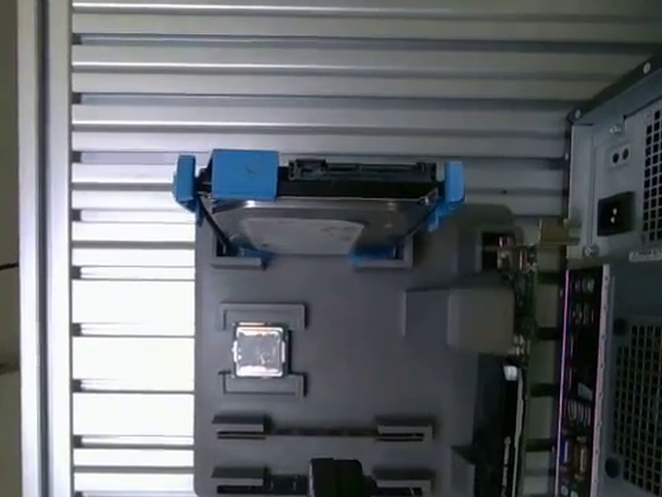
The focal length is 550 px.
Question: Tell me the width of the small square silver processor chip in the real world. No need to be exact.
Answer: Just about 3 cm.

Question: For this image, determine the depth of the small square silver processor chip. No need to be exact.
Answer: About 36 cm.

